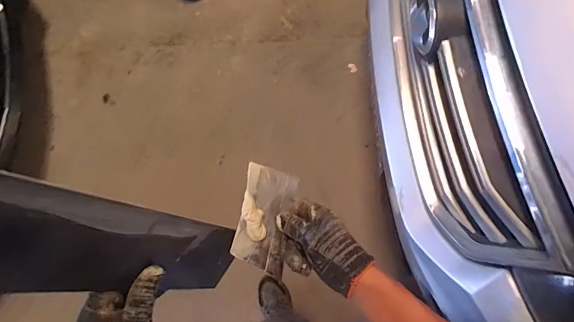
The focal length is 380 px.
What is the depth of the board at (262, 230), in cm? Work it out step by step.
Endpoints: (275, 170), (255, 266)
Actual size ≈ 12.1 cm
Size in the image = √((275 − 255)² + (266 − 170)²) = 98 px
Depth = focal length × actual size / size in the image = 380 × 12.1 / 98 = 46.9 cm
